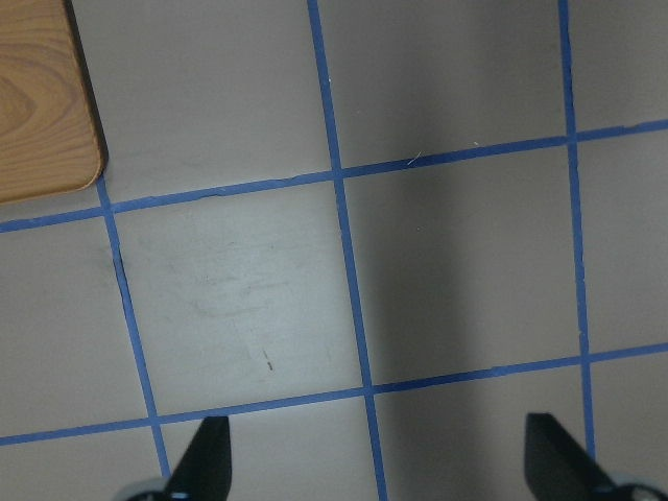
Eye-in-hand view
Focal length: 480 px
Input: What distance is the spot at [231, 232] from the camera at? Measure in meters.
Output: 0.502
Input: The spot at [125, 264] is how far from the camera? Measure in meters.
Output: 0.507
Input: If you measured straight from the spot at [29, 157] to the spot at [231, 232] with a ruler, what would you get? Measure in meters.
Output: 0.214
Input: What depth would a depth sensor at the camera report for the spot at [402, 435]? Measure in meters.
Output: 0.542
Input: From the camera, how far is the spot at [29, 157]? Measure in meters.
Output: 0.485
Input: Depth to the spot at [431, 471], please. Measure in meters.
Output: 0.549
